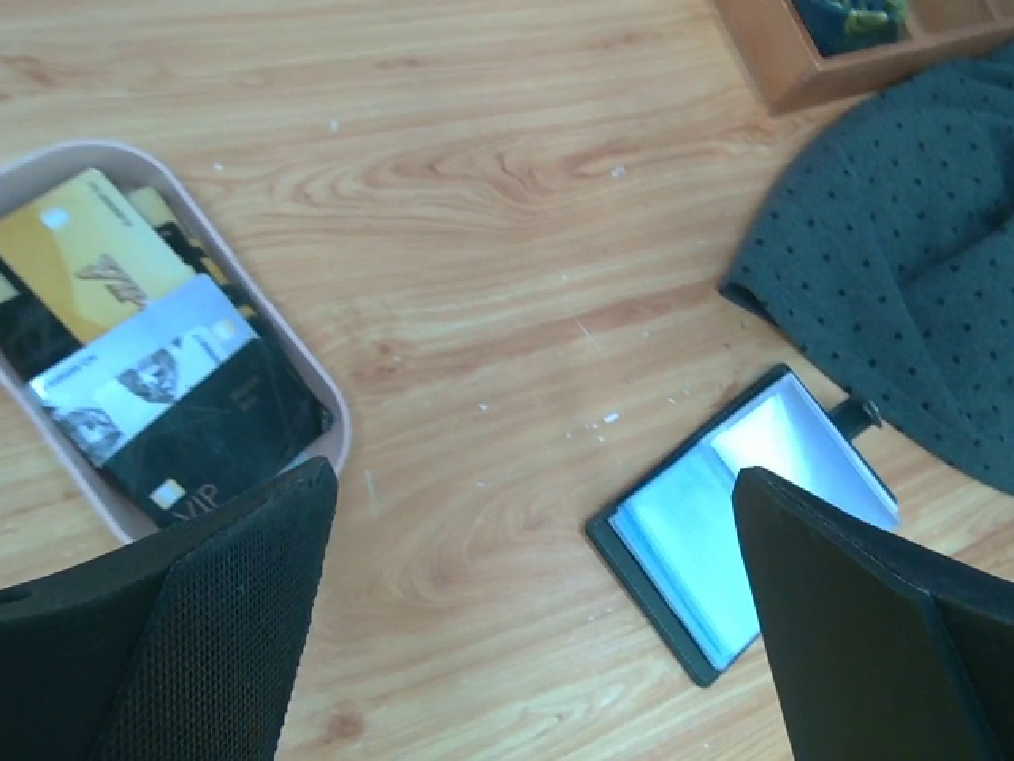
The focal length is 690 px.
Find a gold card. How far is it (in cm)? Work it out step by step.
Location: (75, 241)
Opposite edges: (35, 200), (139, 311)
Apparent span = sqrt((139 - 35)**2 + (311 - 200)**2) = 152 px
Real span ~ 6.5 cm
Distance = focal length * real span / apparent span = 690 * 6.5 / 152 = 29.5 cm
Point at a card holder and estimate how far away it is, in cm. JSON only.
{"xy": [15, 183], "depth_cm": 29.7}
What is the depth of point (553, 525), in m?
0.351
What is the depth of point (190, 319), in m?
0.305
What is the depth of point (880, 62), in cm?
43.8
